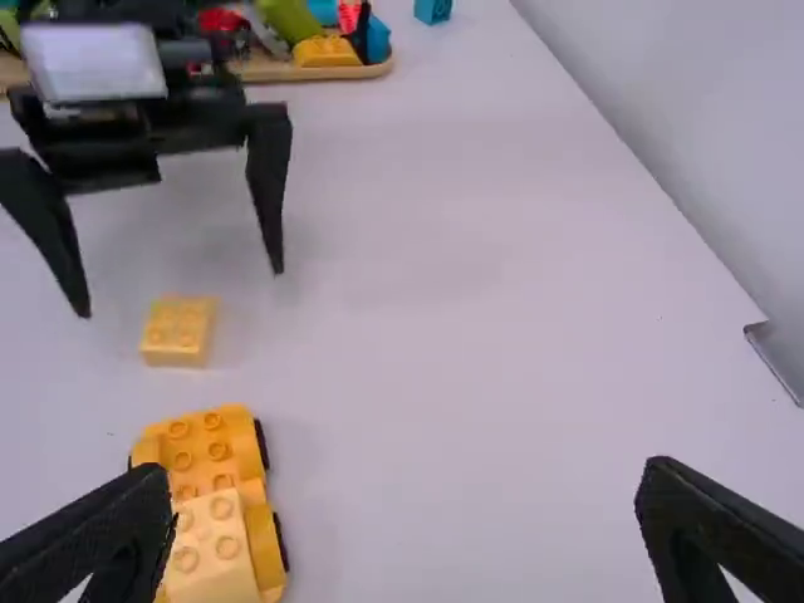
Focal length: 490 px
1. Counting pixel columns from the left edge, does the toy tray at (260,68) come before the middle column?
yes
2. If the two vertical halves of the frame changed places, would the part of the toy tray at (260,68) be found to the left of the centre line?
no
